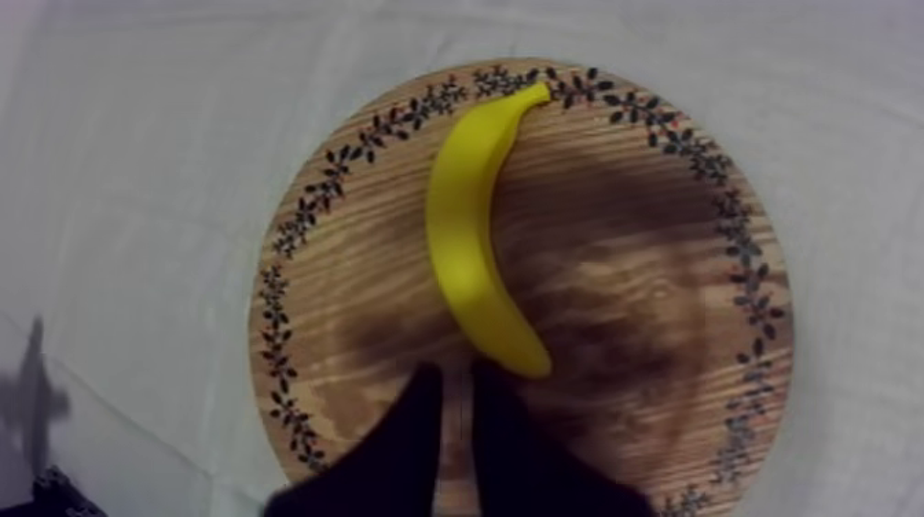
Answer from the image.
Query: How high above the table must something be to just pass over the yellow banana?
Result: 1.4 in
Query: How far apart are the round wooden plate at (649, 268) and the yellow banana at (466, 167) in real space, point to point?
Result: 4.1 in
